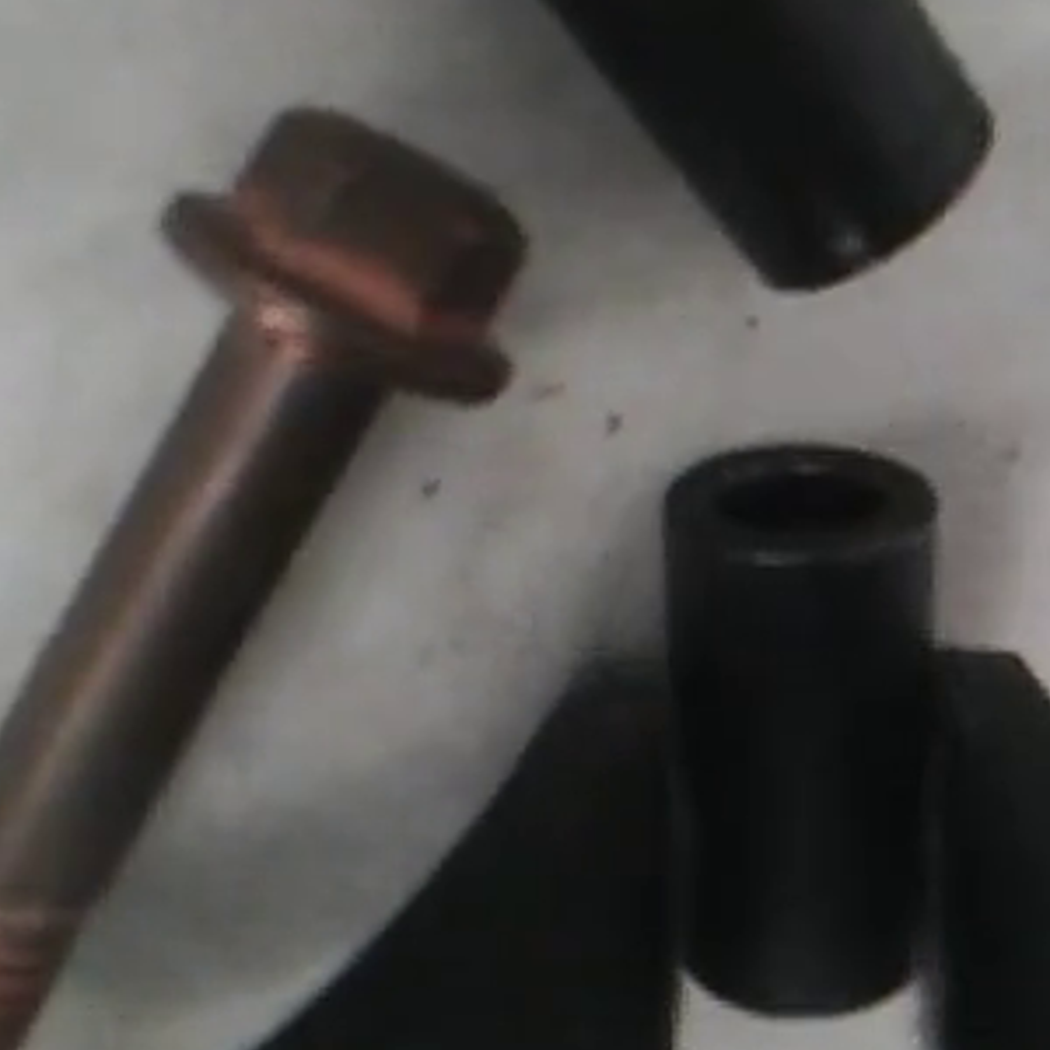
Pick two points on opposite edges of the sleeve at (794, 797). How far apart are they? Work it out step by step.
Actual span ≈ 3.5 cm
Opposite edges: (791, 1016), (801, 446)
Apparent span = sqrt((801 - 791)^2 + (1016 - 446)^2) = 570 px
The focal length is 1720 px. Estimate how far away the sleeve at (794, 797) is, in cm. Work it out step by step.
Depth = focal length * actual span / apparent span = 1720 * 3.5 / 570 = 10.6 cm
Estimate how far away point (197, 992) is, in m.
0.12
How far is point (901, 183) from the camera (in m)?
0.10
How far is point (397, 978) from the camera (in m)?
0.08
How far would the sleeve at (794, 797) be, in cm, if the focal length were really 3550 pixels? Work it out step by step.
Depth = focal length * actual span / apparent span = 3550 * 3.5 / 570 = 21.8 cm
